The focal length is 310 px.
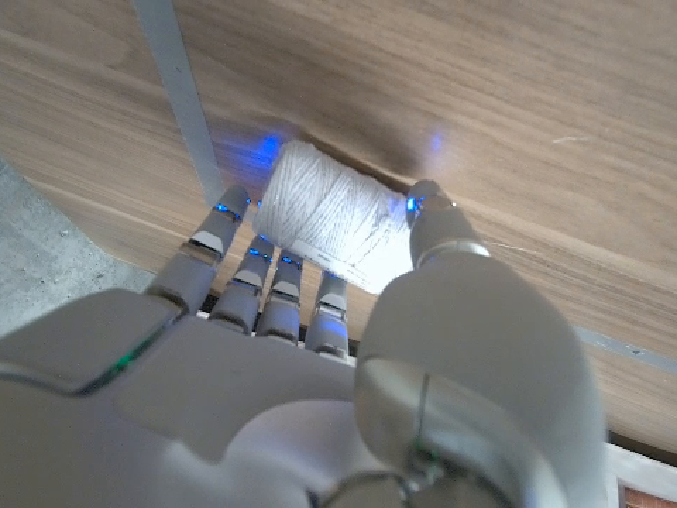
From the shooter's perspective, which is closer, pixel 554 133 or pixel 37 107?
pixel 554 133

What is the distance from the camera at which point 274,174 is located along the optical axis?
13.8 centimetres

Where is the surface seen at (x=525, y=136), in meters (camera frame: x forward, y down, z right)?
(0.128, -0.044, 0.075)

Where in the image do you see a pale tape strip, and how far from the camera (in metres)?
(181, 98), 0.166 metres

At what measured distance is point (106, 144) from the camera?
0.731 feet

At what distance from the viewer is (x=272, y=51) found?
0.428 feet

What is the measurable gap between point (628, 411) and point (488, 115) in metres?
0.399

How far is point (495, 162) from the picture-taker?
0.142m

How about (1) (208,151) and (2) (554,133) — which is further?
(1) (208,151)

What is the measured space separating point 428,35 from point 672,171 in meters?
0.106

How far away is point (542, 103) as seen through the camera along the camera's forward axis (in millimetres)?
116

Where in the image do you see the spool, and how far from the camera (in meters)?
(320, 223), 0.142 meters

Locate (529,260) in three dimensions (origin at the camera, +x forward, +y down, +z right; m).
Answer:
(0.189, 0.004, 0.115)

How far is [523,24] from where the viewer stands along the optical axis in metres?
0.099

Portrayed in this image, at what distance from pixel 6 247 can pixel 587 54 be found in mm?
496

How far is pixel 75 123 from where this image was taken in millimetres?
214

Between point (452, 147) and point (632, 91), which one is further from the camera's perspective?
point (452, 147)

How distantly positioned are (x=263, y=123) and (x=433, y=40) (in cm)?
9.0

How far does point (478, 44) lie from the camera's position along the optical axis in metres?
0.107
